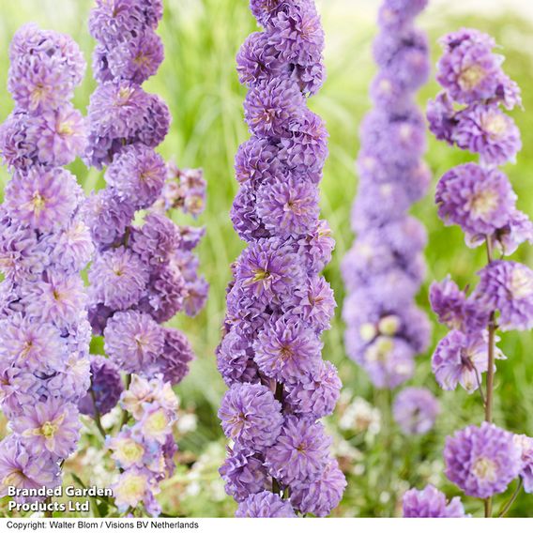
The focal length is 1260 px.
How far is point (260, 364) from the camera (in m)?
0.99
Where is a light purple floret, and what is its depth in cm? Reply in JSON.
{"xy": [482, 460], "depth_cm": 97.8}
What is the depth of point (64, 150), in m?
1.01
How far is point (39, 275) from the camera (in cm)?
101.8
